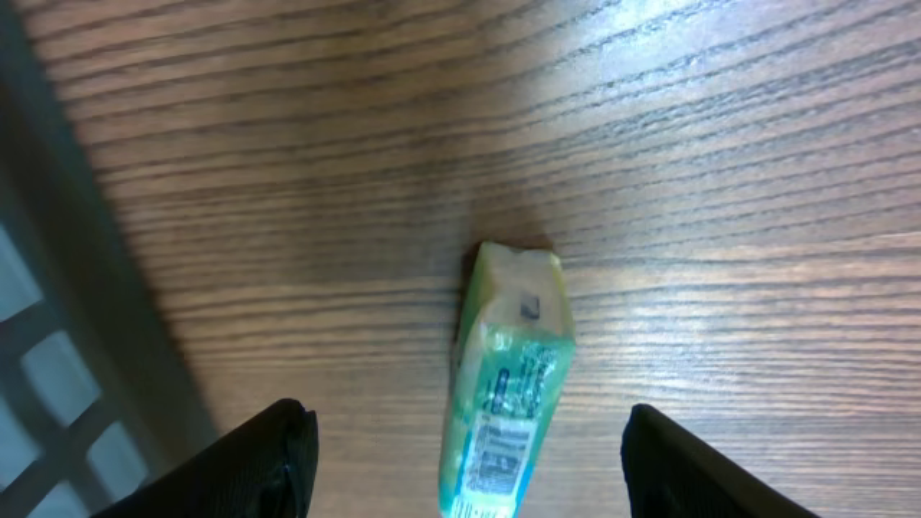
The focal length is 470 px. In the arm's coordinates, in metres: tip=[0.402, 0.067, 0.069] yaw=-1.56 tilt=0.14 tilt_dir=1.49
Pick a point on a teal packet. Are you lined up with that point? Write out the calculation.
Teal packet: pixel (515, 335)
Spot straight below the gripper: (471, 355)
Offset right in the picture ~ 0.010 m
Offset up in the picture ~ 0.007 m
Picture right, in the arm's axes = (cos(yaw), sin(yaw)) = (cos(-1.56), sin(-1.56)) = (0.011, -1.000)
Picture up, in the arm's axes = (-sin(yaw), cos(yaw)) = (1.000, 0.011)
Move = offset right * picture right + offset up * picture up = 0.010 * (0.011, -1.000) + 0.007 * (1.000, 0.011) = (0.007, -0.010) m
Target = tip + move = (0.402, 0.067) + (0.007, -0.010) = (0.409, 0.057) m
Distance to move = sqrt(0.007**2 + (-0.010)**2) = 0.012 m
Lined up (within 0.02 m)? 0.012 < 0.02, so yes
